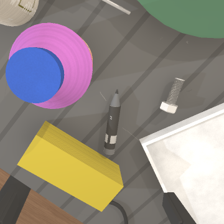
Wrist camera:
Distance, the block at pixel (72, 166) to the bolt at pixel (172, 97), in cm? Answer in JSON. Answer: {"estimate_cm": 15.1}
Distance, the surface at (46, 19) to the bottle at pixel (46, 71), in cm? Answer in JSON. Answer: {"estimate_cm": 15.9}
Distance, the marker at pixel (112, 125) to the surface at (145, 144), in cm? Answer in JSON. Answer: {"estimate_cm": 5.3}
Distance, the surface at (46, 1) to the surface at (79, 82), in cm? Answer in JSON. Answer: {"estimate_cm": 14.5}
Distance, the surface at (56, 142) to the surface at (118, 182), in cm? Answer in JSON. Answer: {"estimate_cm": 9.3}
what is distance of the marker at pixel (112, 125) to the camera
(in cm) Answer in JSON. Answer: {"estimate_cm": 26.0}
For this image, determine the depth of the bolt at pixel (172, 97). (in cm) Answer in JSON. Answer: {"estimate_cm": 25.6}
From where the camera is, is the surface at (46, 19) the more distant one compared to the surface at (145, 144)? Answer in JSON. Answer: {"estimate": false}
